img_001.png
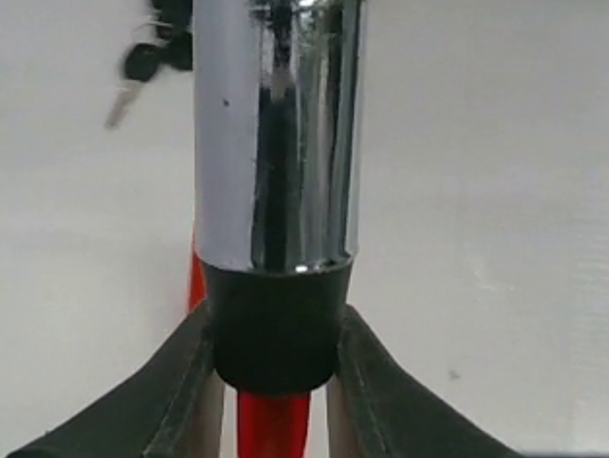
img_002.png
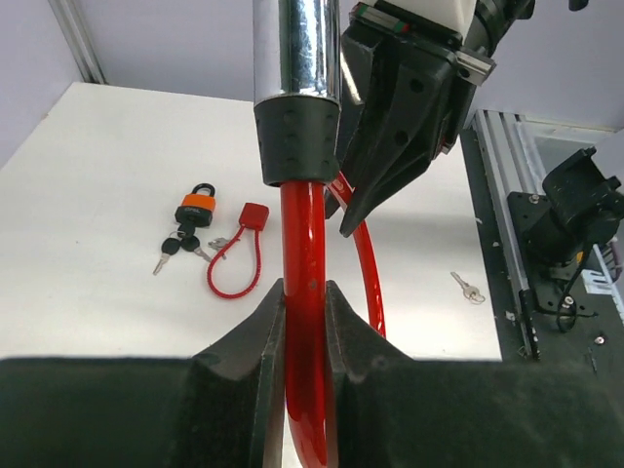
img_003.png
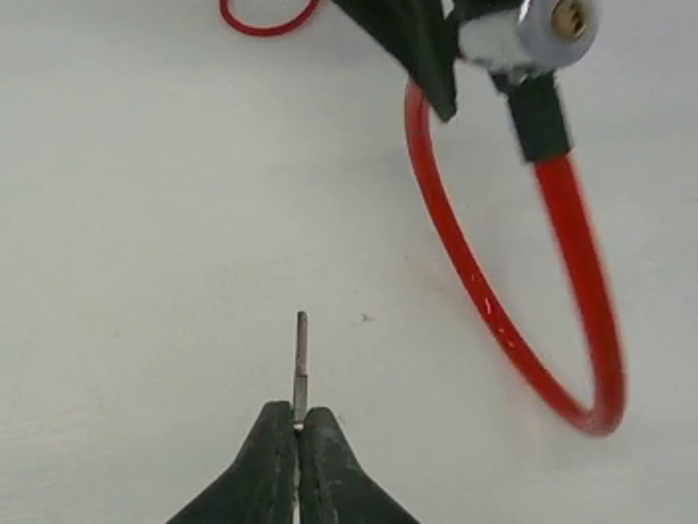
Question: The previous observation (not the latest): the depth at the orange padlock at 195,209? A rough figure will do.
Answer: about 0.50 m

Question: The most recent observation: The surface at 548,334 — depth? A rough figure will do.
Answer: about 0.44 m

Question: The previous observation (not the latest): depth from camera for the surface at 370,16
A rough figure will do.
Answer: about 0.19 m

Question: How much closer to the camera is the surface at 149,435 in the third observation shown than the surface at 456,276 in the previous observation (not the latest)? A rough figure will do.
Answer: 0.12 m

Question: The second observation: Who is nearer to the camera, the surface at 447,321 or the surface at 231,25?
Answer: the surface at 447,321

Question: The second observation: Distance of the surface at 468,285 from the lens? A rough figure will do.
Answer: about 0.49 m

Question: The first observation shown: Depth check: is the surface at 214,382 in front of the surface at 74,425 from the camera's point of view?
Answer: no

